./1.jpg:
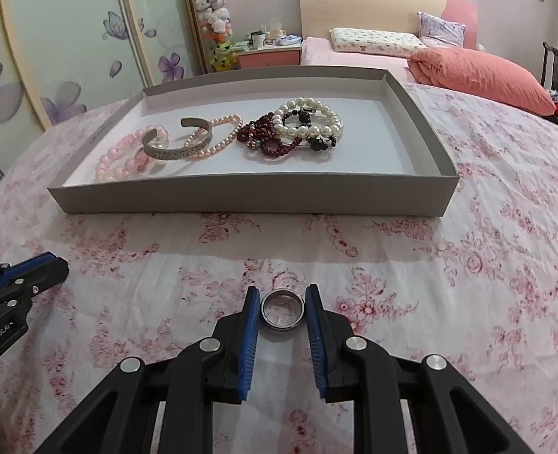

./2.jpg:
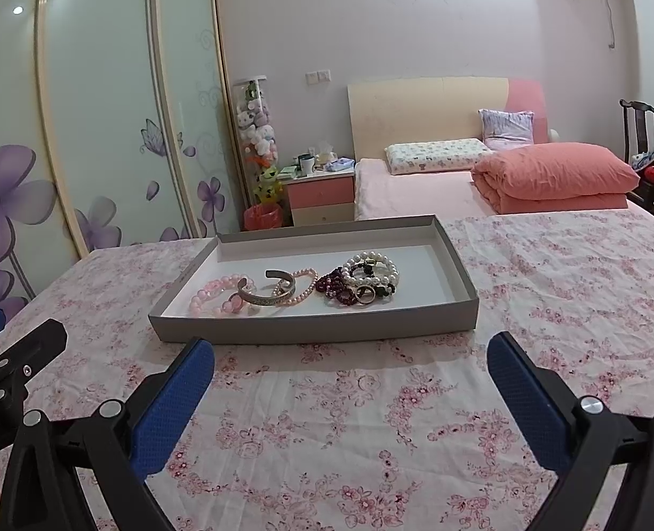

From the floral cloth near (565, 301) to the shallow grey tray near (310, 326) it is 26 centimetres.
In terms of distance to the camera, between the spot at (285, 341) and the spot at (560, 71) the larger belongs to the spot at (560, 71).
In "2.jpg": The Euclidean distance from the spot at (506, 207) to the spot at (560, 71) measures 178 centimetres.
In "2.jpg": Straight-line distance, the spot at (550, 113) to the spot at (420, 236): 245 centimetres.
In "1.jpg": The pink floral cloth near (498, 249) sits 13 centimetres from the camera.
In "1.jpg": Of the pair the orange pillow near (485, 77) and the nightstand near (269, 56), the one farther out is the nightstand.
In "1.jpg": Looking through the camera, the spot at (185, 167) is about 21 centimetres away.
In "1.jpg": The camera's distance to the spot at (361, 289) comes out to 13 centimetres.
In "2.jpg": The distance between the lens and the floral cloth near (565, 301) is 27 centimetres.
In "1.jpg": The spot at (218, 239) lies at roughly 16 centimetres from the camera.
